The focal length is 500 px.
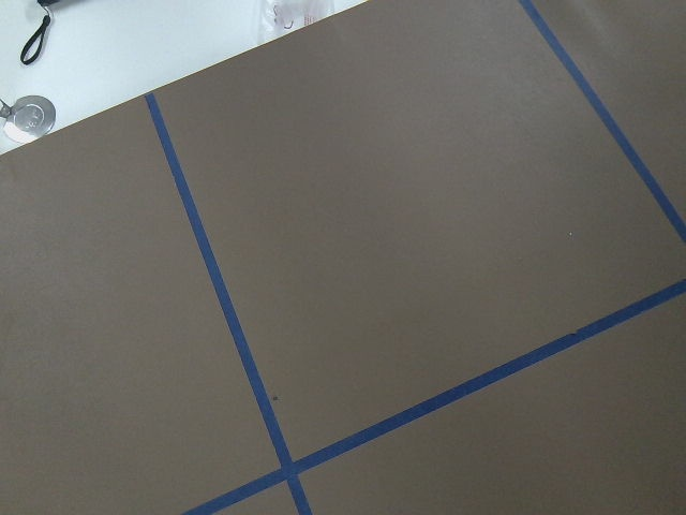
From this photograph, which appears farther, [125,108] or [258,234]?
[125,108]

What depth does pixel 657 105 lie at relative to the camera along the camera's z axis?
1.583 feet

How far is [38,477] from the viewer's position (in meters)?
0.431

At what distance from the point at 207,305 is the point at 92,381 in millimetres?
122

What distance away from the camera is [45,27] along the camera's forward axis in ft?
2.245

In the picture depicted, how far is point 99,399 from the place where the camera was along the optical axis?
44.5cm

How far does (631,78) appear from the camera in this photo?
49.2cm

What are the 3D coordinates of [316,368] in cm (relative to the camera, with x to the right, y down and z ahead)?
(-2.3, 9.6, 43.9)

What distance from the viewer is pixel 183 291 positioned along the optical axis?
18.37 inches

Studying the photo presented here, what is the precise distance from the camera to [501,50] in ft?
1.675

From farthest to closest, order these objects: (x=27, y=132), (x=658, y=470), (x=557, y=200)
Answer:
(x=27, y=132) → (x=557, y=200) → (x=658, y=470)

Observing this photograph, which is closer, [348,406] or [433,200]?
[348,406]

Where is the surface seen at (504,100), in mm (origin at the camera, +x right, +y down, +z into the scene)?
(161, -159, 495)

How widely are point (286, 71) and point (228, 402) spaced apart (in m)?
0.336

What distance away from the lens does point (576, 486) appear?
1.313 feet

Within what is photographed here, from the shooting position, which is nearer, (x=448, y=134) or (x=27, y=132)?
(x=448, y=134)

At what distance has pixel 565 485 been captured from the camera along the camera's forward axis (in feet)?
1.316

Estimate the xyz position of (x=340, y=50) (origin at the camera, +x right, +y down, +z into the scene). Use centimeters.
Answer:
(-0.3, -22.0, 52.4)

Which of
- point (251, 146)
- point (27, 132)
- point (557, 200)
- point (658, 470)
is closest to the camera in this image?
point (658, 470)

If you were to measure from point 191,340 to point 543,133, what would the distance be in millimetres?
388

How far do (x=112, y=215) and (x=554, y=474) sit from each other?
1.526 feet

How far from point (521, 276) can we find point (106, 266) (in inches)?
15.32

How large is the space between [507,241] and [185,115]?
1.136ft
